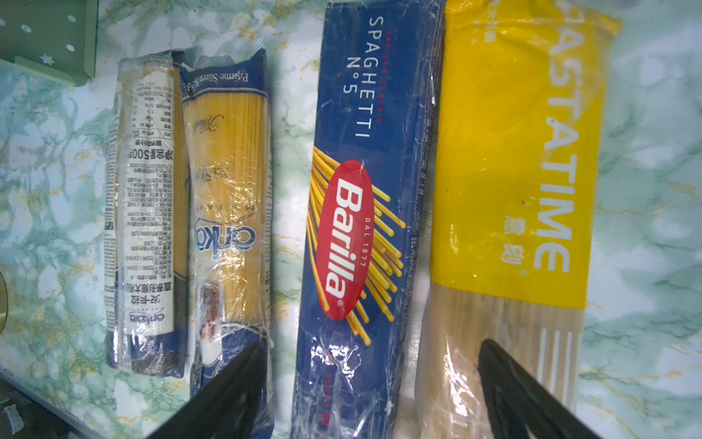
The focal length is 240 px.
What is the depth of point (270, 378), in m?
0.19
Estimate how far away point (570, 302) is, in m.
0.12
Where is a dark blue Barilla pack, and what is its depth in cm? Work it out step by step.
Location: (381, 40)
Endpoints: (308, 214), (419, 224)
Apparent size = sqrt((419 - 308)^2 + (224 - 214)^2) = 111 px
Actual size: about 6.6 cm
Depth = focal length * actual size / apparent size = 240 * 6.6 / 111 = 14.3 cm
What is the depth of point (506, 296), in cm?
12.1
